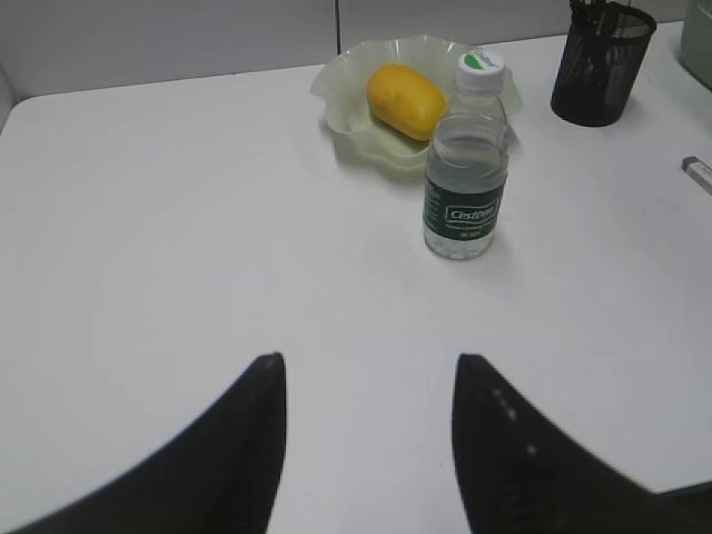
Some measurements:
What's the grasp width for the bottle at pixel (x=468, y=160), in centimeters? 5.7 cm.
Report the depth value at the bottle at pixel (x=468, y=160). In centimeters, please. 39.2 cm.
